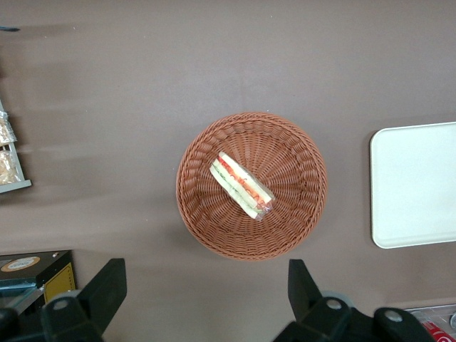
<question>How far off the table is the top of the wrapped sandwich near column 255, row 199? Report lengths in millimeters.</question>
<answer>roughly 131 millimeters</answer>
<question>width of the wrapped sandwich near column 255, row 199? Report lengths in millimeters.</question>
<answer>roughly 54 millimeters</answer>
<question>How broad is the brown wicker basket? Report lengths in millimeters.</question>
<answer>roughly 289 millimeters</answer>
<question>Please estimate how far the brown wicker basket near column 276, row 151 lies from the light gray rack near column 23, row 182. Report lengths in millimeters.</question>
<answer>roughly 509 millimeters</answer>
